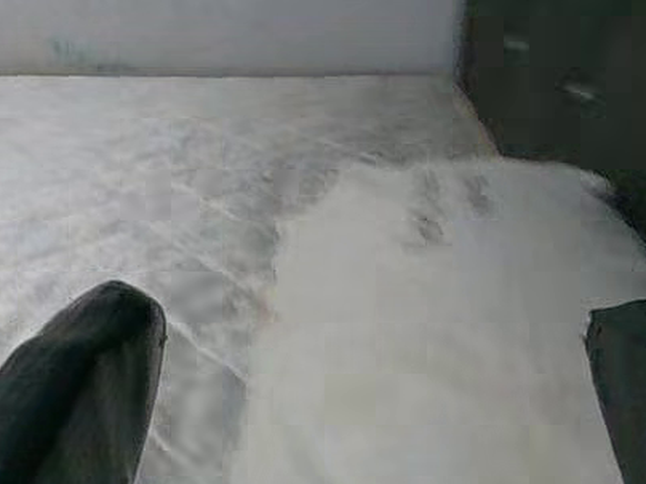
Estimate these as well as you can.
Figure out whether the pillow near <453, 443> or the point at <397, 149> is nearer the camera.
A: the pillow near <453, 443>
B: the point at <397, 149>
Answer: A: the pillow near <453, 443>
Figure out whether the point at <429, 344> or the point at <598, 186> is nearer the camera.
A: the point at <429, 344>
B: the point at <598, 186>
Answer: A: the point at <429, 344>
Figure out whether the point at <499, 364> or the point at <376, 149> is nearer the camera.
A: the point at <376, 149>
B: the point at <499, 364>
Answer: B: the point at <499, 364>
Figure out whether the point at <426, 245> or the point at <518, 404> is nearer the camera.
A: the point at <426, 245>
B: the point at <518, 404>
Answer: B: the point at <518, 404>
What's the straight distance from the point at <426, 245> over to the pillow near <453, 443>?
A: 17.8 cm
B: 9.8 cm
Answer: A: 17.8 cm
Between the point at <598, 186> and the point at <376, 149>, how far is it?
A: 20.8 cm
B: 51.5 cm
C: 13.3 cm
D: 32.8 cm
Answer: B: 51.5 cm
